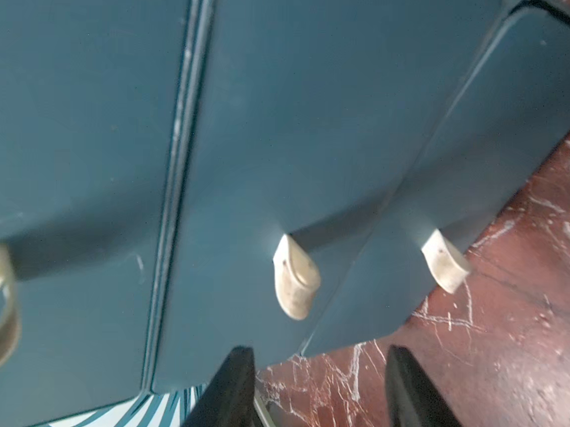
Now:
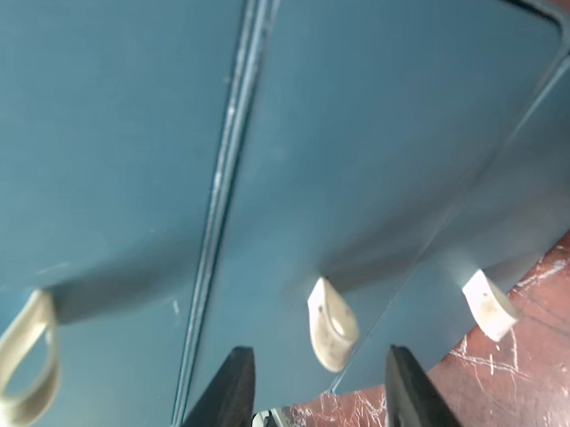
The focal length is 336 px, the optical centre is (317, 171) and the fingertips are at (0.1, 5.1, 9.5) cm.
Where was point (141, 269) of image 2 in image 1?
[101, 221]
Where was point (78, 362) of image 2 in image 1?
[38, 319]
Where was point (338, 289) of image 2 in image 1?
[302, 247]
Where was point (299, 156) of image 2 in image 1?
[263, 106]
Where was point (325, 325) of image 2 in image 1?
[289, 277]
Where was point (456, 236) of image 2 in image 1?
[413, 196]
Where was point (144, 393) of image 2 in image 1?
[114, 355]
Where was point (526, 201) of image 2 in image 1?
[477, 161]
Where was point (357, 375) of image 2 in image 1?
[326, 336]
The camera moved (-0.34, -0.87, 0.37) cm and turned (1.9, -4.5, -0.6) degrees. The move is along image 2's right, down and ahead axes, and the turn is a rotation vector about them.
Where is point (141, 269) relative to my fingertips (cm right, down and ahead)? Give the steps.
Same point in image 1: (101, 221)
Lens distortion: small, but non-square pixels can throw off triangulation
Depth: about 8.3 cm
Right of the camera = (x - centre x) * depth / focal length = (141 - 317) * 8.3 / 336 = -4.3 cm
Down from the camera = (y - centre y) * depth / focal length = (269 - 171) * 8.3 / 336 = 2.4 cm
Offset = (right, down, depth) - fingertips = (-4.3, 2.4, 8.3) - (0.1, 5.1, 9.5) = (-4.4, -2.7, -1.2) cm
Would the fingertips close on that exact spot? no
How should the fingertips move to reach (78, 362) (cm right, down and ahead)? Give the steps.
Same point in image 1: (38, 319)
Lens distortion: small, but non-square pixels can throw off triangulation
Depth: about 9.7 cm
Right of the camera: about -6.9 cm
Down from the camera: about 5.1 cm
Offset = (right, down, depth) - fingertips = (-6.9, 5.1, 9.7) - (0.1, 5.1, 9.5) = (-7.0, 0.0, 0.2) cm
Would the fingertips close on that exact spot? no
